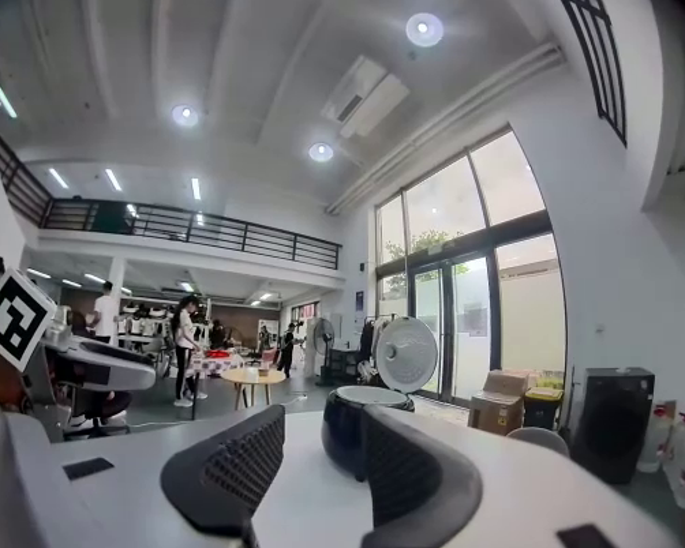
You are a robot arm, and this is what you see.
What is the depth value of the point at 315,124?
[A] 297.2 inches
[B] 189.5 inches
B
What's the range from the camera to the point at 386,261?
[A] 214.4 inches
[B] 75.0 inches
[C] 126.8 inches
A
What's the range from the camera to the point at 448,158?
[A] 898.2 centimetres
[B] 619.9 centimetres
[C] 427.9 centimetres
C
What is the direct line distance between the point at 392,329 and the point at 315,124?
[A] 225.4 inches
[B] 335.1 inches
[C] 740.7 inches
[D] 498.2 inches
A
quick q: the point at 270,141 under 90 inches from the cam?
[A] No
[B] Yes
A
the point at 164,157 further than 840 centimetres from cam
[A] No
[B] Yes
A
